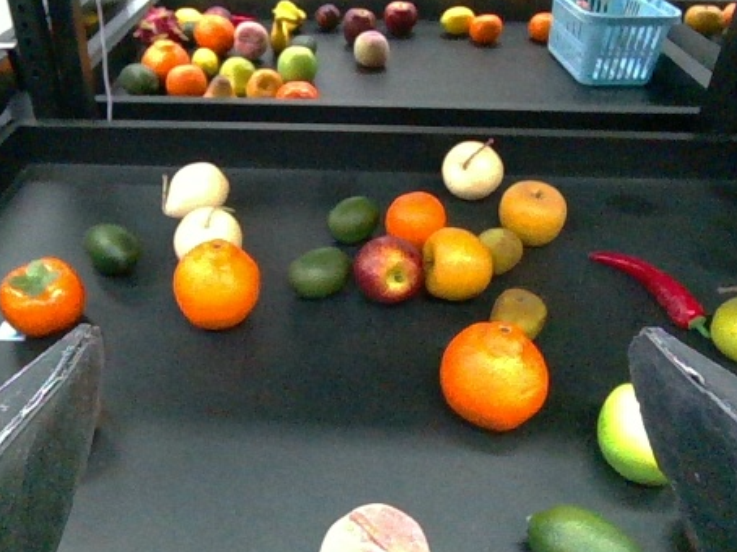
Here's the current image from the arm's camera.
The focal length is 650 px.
Query: In the approach direction, what's the distance between the fingertips and the peach @ (375,547)? Use a full sentence.
Result: The along-axis distance from the fingertips to the peach @ (375,547) works out to 197 mm.
Query: In this wrist-cam shot, is the peach @ (375,547) right of the fingers?
Result: yes
Query: wrist camera: gripper needs up or down to point at the peach @ (375,547)? Use a full sentence.
Result: As shown by the wrist cam, the gripper reaches the peach @ (375,547) in aim by moving down.
